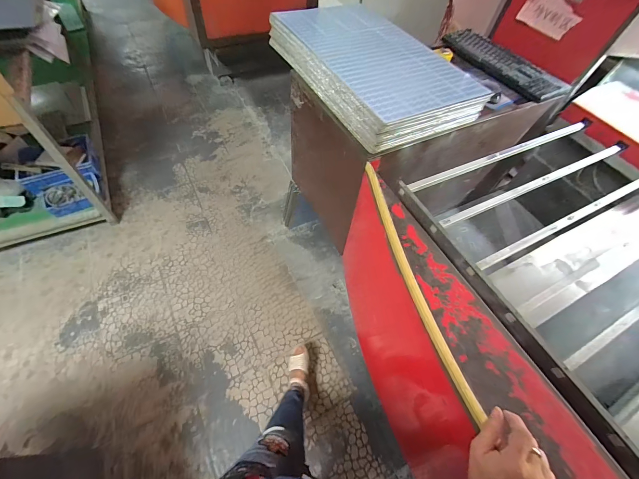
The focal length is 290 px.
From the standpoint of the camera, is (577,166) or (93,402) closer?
(577,166)

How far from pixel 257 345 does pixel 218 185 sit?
3.519 ft

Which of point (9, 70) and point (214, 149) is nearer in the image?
point (9, 70)

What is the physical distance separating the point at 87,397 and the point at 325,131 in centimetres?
143.0

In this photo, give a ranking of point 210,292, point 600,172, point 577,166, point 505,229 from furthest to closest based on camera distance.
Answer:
point 210,292 > point 505,229 > point 600,172 > point 577,166

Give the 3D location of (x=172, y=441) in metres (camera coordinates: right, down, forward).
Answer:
(-0.577, 0.792, 1.133)

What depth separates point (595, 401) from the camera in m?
0.435

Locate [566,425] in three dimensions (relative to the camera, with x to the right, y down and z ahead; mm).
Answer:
(346, 261, 407)

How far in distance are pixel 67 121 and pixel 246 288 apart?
6.122 feet

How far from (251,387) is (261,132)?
1.806 meters

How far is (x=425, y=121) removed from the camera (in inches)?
27.85

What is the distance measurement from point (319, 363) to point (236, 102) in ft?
7.195

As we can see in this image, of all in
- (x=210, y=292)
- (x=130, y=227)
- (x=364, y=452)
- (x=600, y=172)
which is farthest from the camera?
(x=130, y=227)

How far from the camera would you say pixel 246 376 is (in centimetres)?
127.4

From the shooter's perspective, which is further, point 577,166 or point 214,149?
point 214,149

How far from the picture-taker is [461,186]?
1.146 m

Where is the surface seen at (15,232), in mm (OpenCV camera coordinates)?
(-1585, -39, 1510)

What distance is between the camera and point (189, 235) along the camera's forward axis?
1.661 m

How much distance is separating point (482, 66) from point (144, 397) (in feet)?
6.018

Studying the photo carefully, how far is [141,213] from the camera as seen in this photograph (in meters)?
1.730

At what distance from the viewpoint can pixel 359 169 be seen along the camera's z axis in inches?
28.93

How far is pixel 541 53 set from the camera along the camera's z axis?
100.8cm

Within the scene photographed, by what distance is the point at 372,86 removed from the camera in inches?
27.87
